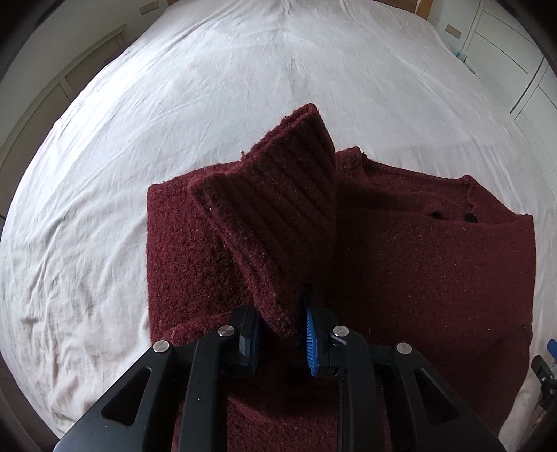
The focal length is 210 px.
> Which one is deeper in the image, point [299, 349] or the dark red knitted sweater at [434, 271]?
dark red knitted sweater at [434, 271]
> Estimate the camera's range to point [429, 332]. (in cm) Digits only.
13
> Between the white bed sheet at [173, 121] and point [263, 127], what's the distance? (in cm) Digits only.
12
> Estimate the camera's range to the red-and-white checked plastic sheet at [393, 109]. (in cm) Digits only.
No red-and-white checked plastic sheet in this image.
